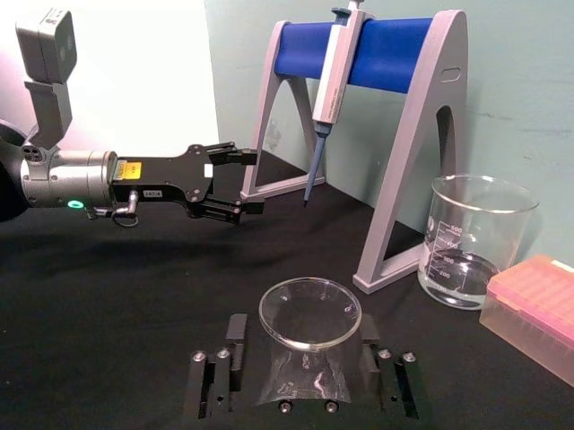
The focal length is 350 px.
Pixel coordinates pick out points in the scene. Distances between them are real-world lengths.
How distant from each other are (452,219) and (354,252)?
150 mm

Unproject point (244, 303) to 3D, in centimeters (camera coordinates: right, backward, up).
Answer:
(-4.2, -37.1, -9.3)

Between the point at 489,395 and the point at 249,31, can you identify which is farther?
the point at 249,31

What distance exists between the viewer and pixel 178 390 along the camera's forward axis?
0.280 meters

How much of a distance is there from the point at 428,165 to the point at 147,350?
39.3 cm

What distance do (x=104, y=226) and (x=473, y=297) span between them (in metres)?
0.489

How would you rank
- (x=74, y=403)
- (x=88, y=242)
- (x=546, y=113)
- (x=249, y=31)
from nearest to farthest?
1. (x=74, y=403)
2. (x=546, y=113)
3. (x=88, y=242)
4. (x=249, y=31)

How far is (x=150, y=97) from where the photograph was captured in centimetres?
95.6

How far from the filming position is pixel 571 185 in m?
0.332

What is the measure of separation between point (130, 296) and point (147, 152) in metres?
0.731

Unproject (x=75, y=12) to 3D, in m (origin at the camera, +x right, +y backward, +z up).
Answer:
(-0.480, -0.804, 0.466)

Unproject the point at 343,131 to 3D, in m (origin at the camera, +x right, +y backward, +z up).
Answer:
(0.098, -0.594, 0.141)

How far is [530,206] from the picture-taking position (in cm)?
31.8

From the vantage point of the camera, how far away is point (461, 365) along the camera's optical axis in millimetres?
301

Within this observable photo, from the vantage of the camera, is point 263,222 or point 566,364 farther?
point 263,222

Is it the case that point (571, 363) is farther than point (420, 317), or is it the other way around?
point (420, 317)

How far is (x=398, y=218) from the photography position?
0.529 m

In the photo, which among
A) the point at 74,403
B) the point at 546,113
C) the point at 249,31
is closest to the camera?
the point at 74,403

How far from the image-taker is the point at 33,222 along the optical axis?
1.739 feet

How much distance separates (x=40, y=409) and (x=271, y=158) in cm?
61.4

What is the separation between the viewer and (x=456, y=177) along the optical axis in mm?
383

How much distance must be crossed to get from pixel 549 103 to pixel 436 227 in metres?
0.156

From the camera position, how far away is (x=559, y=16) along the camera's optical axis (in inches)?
12.11
